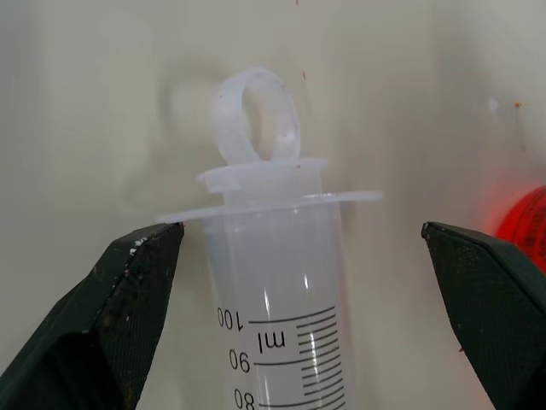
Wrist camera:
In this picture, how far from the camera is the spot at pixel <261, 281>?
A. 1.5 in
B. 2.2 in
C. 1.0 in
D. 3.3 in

D

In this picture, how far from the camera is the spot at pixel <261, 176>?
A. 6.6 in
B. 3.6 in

B

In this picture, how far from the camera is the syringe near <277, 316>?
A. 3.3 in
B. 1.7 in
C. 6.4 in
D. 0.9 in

A

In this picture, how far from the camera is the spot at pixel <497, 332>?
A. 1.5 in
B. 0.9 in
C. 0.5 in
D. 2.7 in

D

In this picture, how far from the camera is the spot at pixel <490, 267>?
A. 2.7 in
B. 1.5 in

A

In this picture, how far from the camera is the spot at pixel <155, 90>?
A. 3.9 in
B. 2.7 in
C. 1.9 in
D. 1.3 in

A

